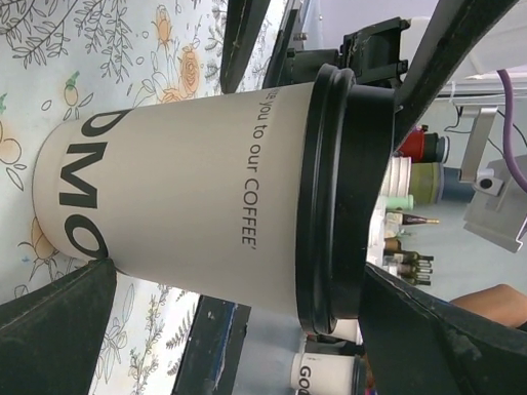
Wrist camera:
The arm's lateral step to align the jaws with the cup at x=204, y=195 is 7 millimeters to the left.
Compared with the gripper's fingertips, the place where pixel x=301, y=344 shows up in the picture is lower.
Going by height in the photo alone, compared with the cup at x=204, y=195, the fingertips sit lower.
